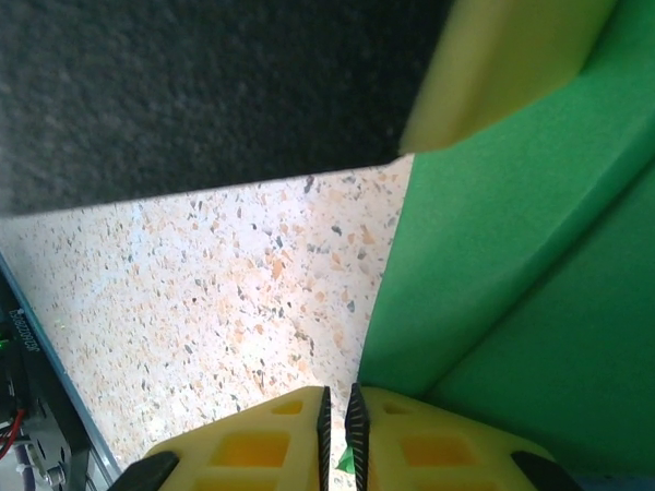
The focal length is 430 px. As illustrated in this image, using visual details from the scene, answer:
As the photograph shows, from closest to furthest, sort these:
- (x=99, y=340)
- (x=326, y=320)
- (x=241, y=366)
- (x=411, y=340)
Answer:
(x=411, y=340), (x=326, y=320), (x=241, y=366), (x=99, y=340)

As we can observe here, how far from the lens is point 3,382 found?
0.886ft

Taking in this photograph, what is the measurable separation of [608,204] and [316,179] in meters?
0.058

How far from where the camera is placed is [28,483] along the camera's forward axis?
32.5 cm

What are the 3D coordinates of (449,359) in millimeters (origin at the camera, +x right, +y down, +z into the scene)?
(21, 20, 74)

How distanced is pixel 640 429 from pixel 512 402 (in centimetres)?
1.7

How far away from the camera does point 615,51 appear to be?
0.050 meters

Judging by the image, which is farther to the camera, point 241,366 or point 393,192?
point 241,366

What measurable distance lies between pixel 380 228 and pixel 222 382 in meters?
0.081

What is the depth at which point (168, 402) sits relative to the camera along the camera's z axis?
0.164 metres

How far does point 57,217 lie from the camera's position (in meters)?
0.223

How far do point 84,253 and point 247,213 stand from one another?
128mm

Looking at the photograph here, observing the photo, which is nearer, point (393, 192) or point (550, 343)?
point (550, 343)

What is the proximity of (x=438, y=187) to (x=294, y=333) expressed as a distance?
57 mm

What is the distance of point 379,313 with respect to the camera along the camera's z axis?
82mm

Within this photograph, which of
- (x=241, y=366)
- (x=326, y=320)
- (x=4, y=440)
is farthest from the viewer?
(x=4, y=440)

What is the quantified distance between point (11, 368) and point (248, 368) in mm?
238

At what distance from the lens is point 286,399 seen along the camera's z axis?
8.2 centimetres

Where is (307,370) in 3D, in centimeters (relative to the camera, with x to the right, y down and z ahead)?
(-0.5, 3.2, 10.8)

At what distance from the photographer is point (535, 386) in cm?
6.4

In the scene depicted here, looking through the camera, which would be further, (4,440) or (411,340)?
(4,440)

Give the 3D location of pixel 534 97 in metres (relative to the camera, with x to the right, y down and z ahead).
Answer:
(0.022, -0.016, 0.045)

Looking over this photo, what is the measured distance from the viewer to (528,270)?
0.201ft
